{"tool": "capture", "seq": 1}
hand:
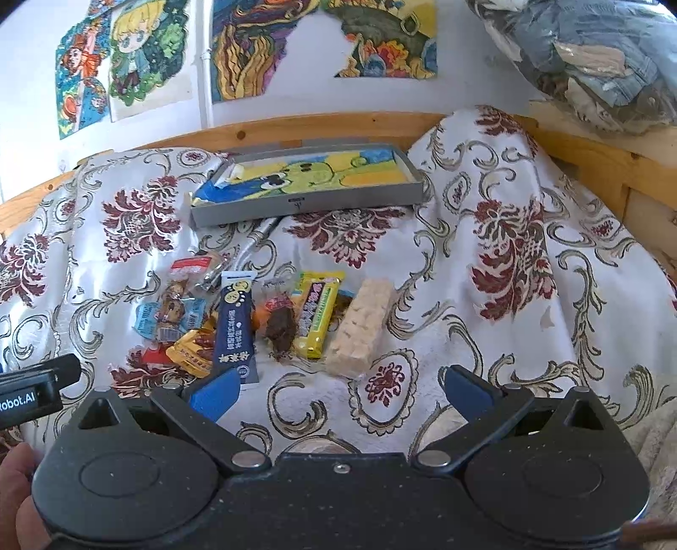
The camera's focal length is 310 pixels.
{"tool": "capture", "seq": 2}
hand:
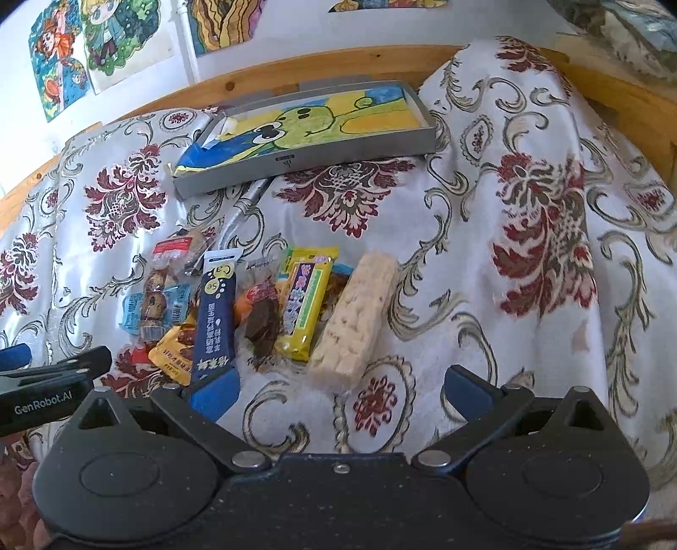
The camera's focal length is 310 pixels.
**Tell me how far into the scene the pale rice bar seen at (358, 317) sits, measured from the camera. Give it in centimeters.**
It's roughly 23.7 cm from the lens.

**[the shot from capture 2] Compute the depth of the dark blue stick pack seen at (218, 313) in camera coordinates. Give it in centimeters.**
Looks like 27.0 cm.

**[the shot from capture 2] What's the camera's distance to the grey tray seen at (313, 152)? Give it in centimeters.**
35.2 cm from the camera.

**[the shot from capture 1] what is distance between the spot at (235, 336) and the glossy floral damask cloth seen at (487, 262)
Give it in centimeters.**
Just about 27.0 cm.

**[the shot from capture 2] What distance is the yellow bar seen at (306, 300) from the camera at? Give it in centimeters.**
Around 26.8 cm.

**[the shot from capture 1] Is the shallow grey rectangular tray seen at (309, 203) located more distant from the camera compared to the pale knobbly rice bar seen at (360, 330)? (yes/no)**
Yes

